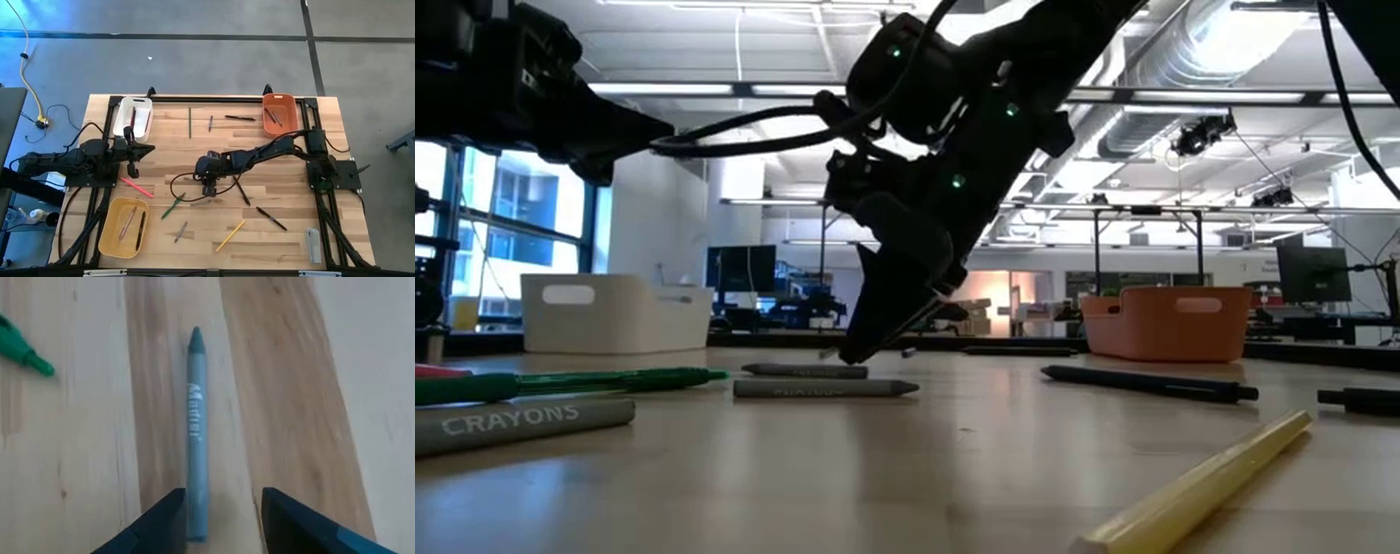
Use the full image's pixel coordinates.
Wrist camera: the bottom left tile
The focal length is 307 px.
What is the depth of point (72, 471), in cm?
12.3
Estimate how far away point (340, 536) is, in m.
0.070
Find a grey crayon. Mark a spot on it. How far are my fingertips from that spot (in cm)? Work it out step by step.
Where the fingertips would meet: at (228, 499), depth ≈ 10.9 cm
Grey crayon: at (195, 432), depth ≈ 12.1 cm
Ahead = object depth − fingertip depth = 12.1 − 10.9 = 1.2 cm
Right of the fingertips ≈ -1.2 cm
Down from the fingertips ≈ -2.4 cm
Straight-line distance = √(ahead² + right² + down²) = √(1.2² + (-1.2)² + (-2.4)²) = 2.9 cm
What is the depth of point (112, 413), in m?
0.127
